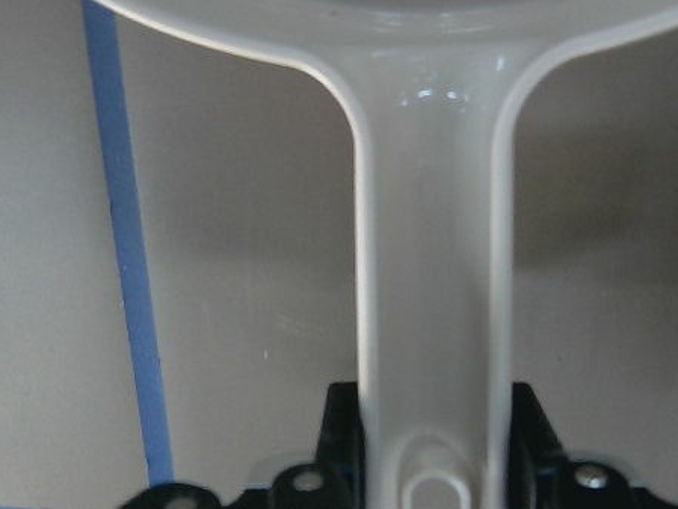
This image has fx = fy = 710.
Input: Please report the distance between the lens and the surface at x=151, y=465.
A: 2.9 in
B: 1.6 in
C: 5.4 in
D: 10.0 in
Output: D
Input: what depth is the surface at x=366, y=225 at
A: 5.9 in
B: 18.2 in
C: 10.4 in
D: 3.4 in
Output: A
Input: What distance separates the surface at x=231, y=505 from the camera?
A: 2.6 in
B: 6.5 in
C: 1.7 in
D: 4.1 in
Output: D
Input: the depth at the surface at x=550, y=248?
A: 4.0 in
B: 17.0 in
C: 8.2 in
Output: C
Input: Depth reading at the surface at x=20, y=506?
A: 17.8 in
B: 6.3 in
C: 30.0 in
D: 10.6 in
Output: D
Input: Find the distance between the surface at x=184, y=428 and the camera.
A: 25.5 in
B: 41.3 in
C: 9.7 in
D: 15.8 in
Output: C
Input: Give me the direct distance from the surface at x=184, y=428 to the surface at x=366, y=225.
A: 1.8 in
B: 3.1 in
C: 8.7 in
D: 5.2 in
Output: D
